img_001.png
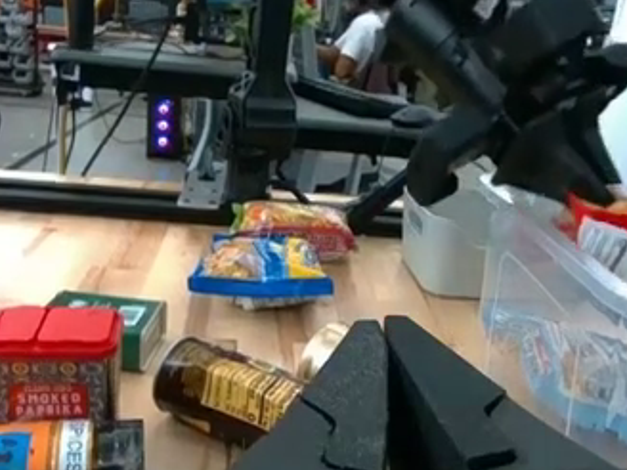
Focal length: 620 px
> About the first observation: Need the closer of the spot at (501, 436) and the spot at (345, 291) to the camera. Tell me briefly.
It looks like the spot at (501, 436) is nearer.
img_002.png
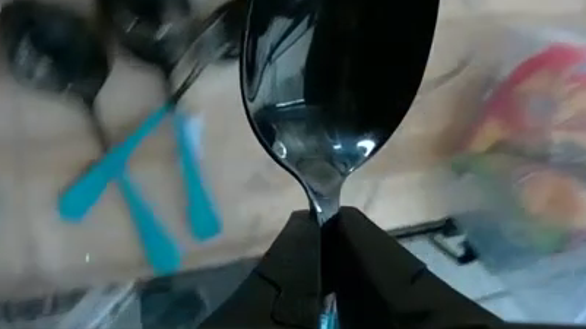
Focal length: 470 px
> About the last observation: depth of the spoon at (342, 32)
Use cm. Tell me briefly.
It's roughly 10.5cm from the lens.
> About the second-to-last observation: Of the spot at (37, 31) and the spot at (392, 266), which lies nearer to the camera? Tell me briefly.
The spot at (392, 266) is nearer the lens.
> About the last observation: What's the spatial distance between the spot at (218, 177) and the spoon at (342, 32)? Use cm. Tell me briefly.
My estimate is 20.4cm.
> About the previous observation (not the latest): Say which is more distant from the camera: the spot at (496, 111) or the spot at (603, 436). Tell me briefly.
The spot at (496, 111) is further.
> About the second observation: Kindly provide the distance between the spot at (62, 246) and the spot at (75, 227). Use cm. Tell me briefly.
Looks like 1.7cm.
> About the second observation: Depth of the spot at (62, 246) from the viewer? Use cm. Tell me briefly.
28.5cm, roughly.
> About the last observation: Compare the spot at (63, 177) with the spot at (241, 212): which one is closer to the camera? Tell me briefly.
The spot at (63, 177) is the nearer one.
